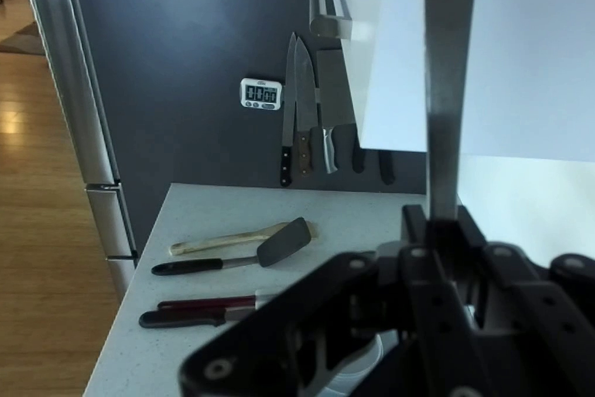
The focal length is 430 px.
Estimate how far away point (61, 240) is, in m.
1.848
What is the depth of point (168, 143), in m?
1.002
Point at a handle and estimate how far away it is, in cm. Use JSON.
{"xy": [183, 267], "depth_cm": 82.1}
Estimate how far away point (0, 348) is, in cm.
141.9
